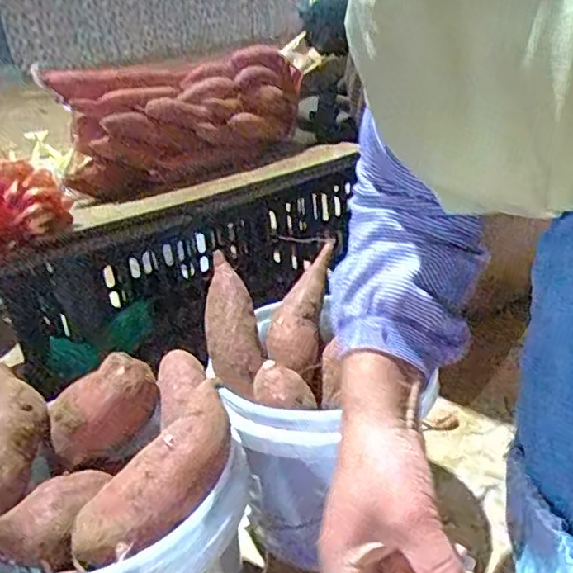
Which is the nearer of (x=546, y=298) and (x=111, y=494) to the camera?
(x=546, y=298)

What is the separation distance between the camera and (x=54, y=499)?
414 mm

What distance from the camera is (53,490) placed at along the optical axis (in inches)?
16.57

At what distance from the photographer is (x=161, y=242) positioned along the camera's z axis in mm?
656

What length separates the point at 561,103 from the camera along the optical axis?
19.1 centimetres

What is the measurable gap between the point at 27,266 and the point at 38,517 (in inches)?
9.48

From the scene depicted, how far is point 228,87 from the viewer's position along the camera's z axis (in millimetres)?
790

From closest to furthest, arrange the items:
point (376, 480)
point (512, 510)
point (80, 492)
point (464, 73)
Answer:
point (464, 73) < point (376, 480) < point (512, 510) < point (80, 492)

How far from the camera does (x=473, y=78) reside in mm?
221

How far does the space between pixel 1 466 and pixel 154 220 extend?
308 mm

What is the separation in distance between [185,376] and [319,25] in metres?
0.69

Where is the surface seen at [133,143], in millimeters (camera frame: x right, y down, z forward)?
(-184, -172, 713)

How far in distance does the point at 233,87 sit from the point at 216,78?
0.98 inches

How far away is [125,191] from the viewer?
2.330 feet

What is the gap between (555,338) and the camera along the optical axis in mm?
252

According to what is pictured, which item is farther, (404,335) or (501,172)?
(404,335)

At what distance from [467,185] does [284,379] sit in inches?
10.90

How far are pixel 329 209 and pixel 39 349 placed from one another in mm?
498

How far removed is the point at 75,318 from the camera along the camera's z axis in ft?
2.06

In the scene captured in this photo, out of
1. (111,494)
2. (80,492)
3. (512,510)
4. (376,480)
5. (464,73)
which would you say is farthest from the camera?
(80,492)

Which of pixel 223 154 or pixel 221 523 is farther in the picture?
pixel 223 154

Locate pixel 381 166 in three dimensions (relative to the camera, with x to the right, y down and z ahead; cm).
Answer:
(6.1, -7.6, 37.7)

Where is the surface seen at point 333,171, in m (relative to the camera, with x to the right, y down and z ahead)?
(0.066, -0.161, 0.829)
